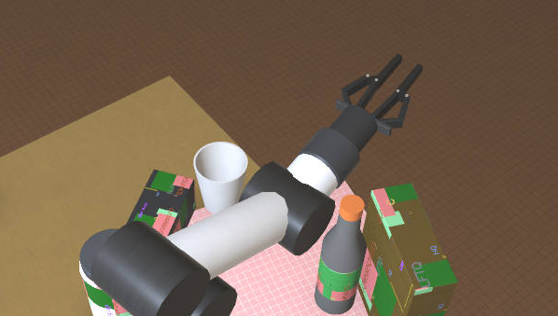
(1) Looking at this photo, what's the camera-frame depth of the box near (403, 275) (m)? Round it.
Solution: 0.94 metres
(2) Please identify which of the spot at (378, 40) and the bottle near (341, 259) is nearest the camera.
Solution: The bottle near (341, 259)
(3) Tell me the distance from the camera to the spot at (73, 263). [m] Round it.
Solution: 1.16 metres
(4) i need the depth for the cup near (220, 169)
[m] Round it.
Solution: 1.23 metres
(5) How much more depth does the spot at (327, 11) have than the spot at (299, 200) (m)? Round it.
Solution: 1.55 metres
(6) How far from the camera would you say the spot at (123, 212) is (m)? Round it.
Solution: 1.22 metres
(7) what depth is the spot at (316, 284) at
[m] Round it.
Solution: 1.11 metres
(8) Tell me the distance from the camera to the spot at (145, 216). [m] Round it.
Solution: 1.13 metres
